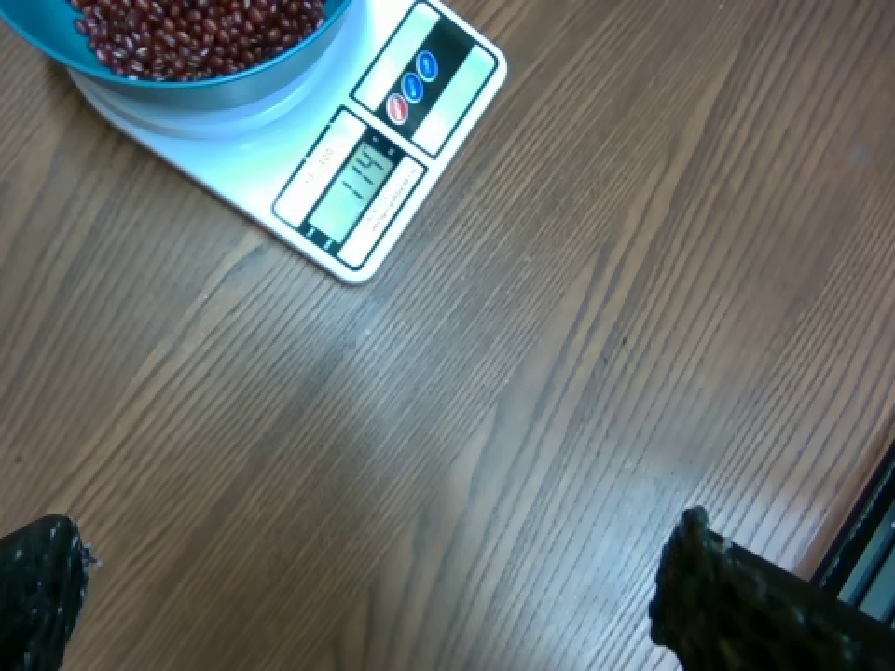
left-right and up-down from the gripper's centerline to the bowl located at <185, 92>:
7 cm left, then 5 cm up
end-effector offset to the scale located at <370, 178>:
1 cm left, then 1 cm up, then 25 cm forward
the bowl located at <185, 92> depth along approach from the fingertips:
18 cm
